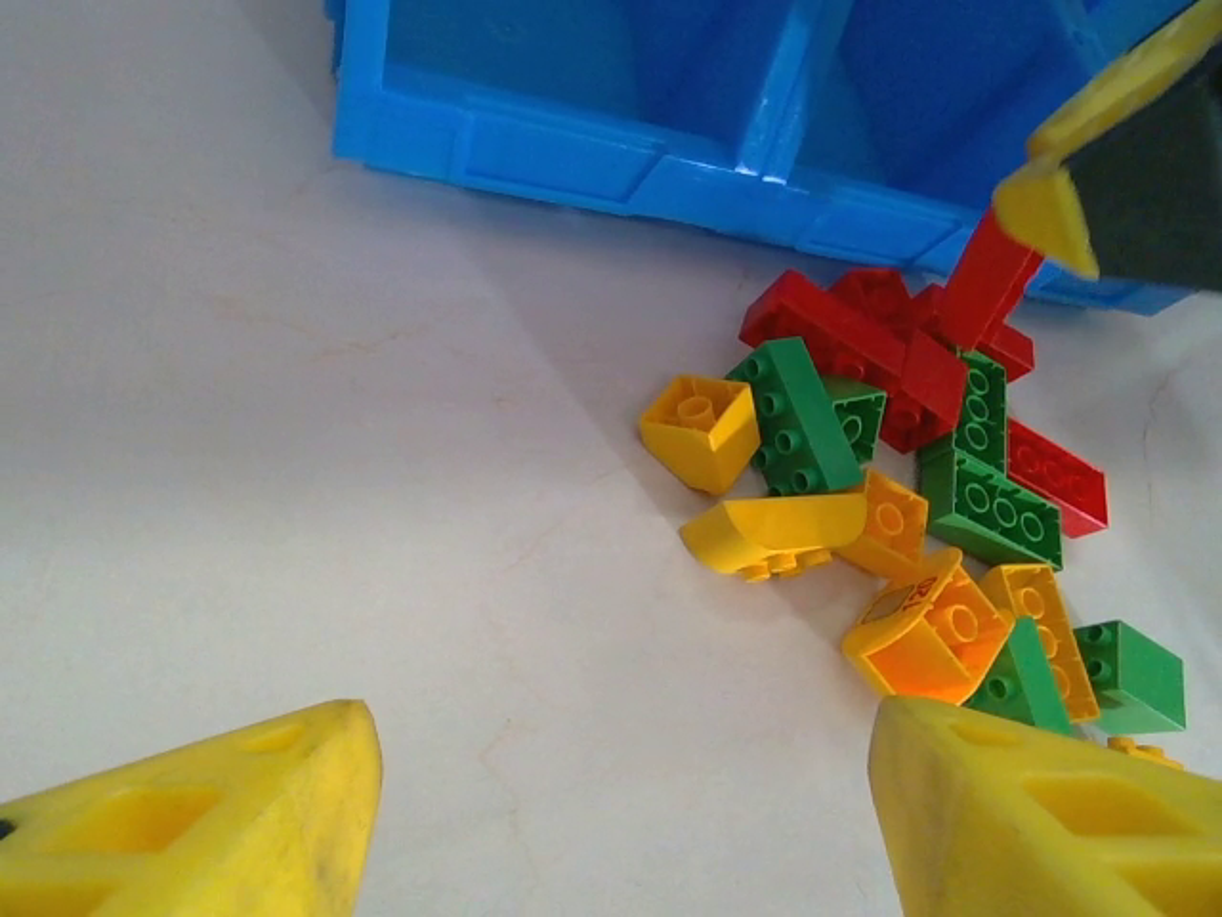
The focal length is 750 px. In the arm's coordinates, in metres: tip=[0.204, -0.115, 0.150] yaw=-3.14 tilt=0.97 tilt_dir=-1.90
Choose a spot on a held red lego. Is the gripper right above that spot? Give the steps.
Held red lego: at (984, 287)
Going straight down, the gripper lands at: (412, 781)
Offset right in the picture ≈ 0.173 m
Offset up in the picture ≈ 0.164 m
Picture right, in the arm's axes = (cos(yaw), sin(yaw)) = (cos(-3.14), sin(-3.14)) = (-1.000, -0.002)
Picture up, in the arm's axes = (-sin(yaw), cos(yaw)) = (0.002, -1.000)
Move = offset right × picture right + offset up × picture up = 0.173 × (-1.000, -0.002) + 0.164 × (0.002, -1.000) = (-0.173, -0.164) m
Goal = tip + move = (0.204, -0.115) + (-0.173, -0.164) = (0.031, -0.279) m
Distance to move = √((-0.173)² + (-0.164)²) = 0.238 m
Lined up (within 0.02 m)? 0.238 ≥ 0.02, so no
